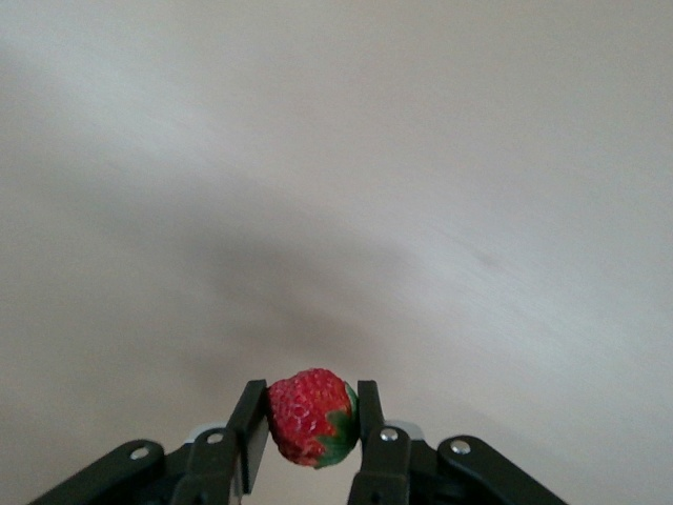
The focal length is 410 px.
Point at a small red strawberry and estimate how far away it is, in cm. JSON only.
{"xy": [313, 428], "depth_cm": 13.3}
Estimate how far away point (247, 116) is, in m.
0.26
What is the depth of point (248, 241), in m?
0.26
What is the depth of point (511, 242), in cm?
24.6
